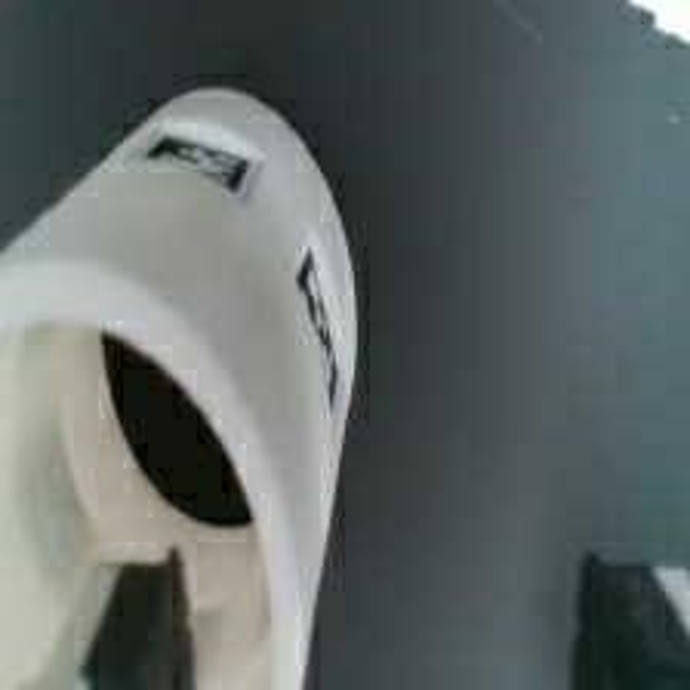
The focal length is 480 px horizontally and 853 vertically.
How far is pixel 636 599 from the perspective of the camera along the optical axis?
0.077 m

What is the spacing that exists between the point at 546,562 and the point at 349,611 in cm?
7.4

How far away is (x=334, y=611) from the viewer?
0.181 metres

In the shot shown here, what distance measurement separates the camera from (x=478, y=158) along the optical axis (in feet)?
0.526

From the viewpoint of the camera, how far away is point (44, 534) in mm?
115

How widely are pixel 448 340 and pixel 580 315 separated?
46 millimetres

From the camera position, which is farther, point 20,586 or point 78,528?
point 78,528

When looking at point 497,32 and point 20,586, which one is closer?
point 20,586

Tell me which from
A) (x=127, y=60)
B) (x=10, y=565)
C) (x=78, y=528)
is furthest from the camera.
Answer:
(x=127, y=60)

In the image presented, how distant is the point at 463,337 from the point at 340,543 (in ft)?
0.199

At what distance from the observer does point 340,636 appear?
0.182m

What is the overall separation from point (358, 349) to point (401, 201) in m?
0.032

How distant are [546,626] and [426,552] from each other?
0.164 feet

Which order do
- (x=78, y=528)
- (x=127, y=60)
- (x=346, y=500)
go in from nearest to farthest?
1. (x=78, y=528)
2. (x=127, y=60)
3. (x=346, y=500)

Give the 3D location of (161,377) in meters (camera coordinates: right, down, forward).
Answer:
(-0.063, 0.007, 0.164)

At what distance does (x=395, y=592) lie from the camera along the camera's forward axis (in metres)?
0.181

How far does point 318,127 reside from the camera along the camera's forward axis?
6.16 inches

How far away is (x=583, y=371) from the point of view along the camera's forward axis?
0.565 feet

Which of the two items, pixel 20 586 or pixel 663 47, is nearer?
pixel 20 586

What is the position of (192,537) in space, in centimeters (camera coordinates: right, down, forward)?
(-5.4, 3.8, 16.7)

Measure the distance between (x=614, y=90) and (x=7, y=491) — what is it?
18.1cm

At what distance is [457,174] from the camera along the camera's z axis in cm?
16.1

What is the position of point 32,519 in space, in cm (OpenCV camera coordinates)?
(-7.3, 2.3, 11.2)
